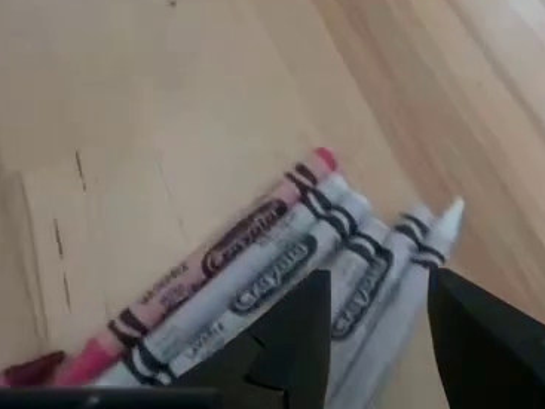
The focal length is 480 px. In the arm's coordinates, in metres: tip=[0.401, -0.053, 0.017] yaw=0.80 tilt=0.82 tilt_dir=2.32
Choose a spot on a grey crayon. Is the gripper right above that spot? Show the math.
Grey crayon: at (380, 298)
Where the gripper would land: (375, 309)
Offset right in the picture ≈ 0.001 m
Offset up in the picture ≈ 0.003 m
Picture right, in the arm's axes = (cos(yaw), sin(yaw)) = (cos(0.80), sin(0.80)) = (0.697, 0.717)
Picture up, in the arm's axes = (-sin(yaw), cos(yaw)) = (-0.717, 0.697)
Move = offset right × picture right + offset up × picture up = 0.001 × (0.697, 0.717) + 0.003 × (-0.717, 0.697) = (-0.001, 0.003) m
New position = tip + move = (0.401, -0.053) + (-0.001, 0.003) = (0.400, -0.050) m
Length of the move = √((-0.001)² + 0.003²) = 0.003 m
Lined up (within 0.02 m)? 0.003 < 0.02, so yes
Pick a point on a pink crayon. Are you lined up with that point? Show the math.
Pink crayon: at (224, 253)
Where the gripper would land: (375, 309)
Offset right in the picture ≈ -0.041 m
Offset up in the picture ≈ 0.015 m
Picture right, in the arm's axes = (cos(yaw), sin(yaw)) = (cos(0.80), sin(0.80)) = (0.697, 0.717)
Picture up, in the arm's axes = (-sin(yaw), cos(yaw)) = (-0.717, 0.697)
Move = offset right × picture right + offset up × picture up = -0.041 × (0.697, 0.717) + 0.015 × (-0.717, 0.697) = (-0.039, -0.019) m
New position = tip + move = (0.401, -0.053) + (-0.039, -0.019) = (0.362, -0.072) m
Length of the move = √((-0.039)² + (-0.019)²) = 0.043 m
Lined up (within 0.02 m)? 0.043 ≥ 0.02, so no
